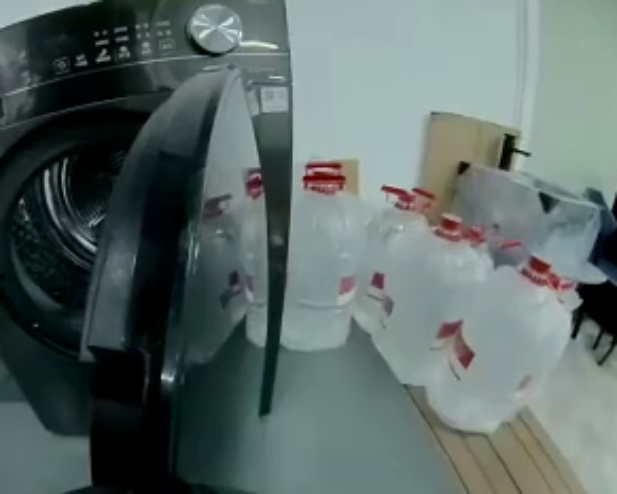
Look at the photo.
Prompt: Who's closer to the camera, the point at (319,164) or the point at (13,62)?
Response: point at (13,62)

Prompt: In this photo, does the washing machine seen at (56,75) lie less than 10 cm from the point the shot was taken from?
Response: no

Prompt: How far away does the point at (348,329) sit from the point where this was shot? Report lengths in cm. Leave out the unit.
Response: 106.9

